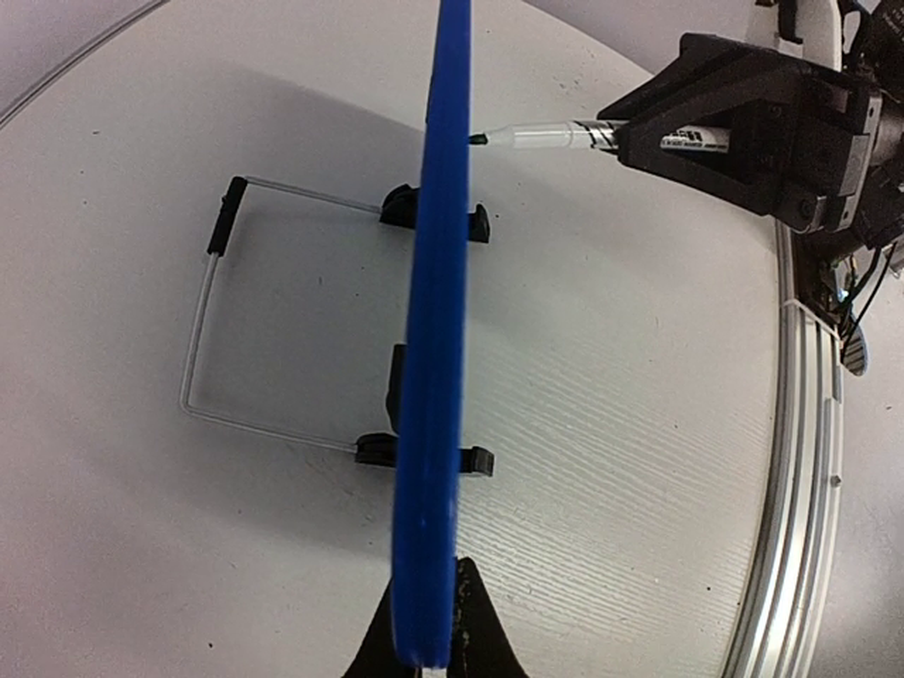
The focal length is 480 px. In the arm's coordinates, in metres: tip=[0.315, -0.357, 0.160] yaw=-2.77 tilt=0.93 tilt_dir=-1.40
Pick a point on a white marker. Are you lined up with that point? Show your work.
White marker: at (579, 133)
Where the gripper would land if it went straight down: (364, 558)
Gap right in the image ~ 0.045 m
Gap up in the image ~ 0.130 m
Image right, in the arm's axes = (cos(yaw), sin(yaw)) = (cos(-2.77), sin(-2.77)) = (-0.932, -0.363)
Image up, in the arm's axes = (-sin(yaw), cos(yaw)) = (0.363, -0.932)
Move = gap right * image right + gap up * image up = 0.045 * (-0.932, -0.363) + 0.130 * (0.363, -0.932) = (0.005, -0.137) m
Target = tip + move = (0.315, -0.357) + (0.005, -0.137) = (0.320, -0.494) m
Distance to move = sqrt(0.005**2 + (-0.137)**2) = 0.137 m
Lined up (within 0.02 m)? 0.137 >= 0.02, so no
